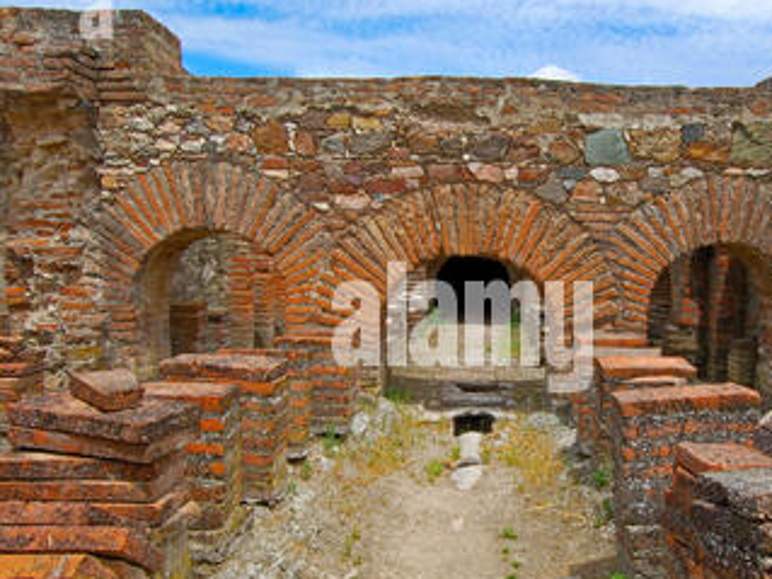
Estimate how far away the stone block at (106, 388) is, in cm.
266.2
